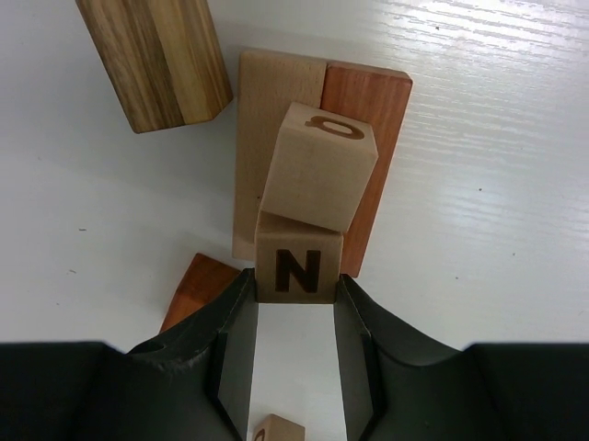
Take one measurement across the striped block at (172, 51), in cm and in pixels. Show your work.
Physical span ≈ 3.9 cm
Edges: (106, 70), (217, 39)
Span in pixels = √((217 − 106)² + (70 − 39)²) = 115 px
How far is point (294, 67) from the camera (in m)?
0.12
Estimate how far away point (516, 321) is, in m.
0.19
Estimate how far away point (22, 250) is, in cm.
19.8
